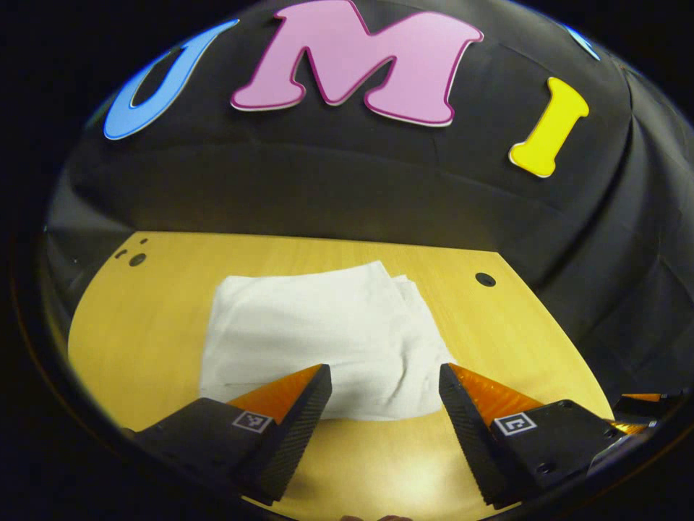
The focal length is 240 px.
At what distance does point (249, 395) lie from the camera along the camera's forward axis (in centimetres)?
9.7

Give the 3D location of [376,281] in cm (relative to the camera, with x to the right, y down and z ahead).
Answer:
(5.4, 4.4, 42.5)

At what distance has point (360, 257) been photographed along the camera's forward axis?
500 millimetres

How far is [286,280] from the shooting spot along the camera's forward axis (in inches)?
16.22

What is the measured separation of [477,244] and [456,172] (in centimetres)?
27.6

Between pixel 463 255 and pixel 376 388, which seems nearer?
pixel 376 388

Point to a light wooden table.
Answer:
(143, 339)

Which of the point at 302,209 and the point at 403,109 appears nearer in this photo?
the point at 403,109

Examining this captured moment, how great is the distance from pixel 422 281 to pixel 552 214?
421 mm

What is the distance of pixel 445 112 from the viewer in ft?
0.892

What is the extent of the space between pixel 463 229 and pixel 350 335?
385mm

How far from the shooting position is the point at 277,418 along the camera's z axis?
0.077 metres

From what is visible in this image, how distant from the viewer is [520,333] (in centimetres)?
34.0

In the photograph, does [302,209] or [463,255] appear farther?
[463,255]

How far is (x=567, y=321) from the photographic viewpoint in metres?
0.431

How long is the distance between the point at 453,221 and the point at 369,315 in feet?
1.019

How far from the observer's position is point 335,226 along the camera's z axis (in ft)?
1.609

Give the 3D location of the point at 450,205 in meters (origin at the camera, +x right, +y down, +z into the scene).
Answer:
(0.213, -0.133, 0.437)
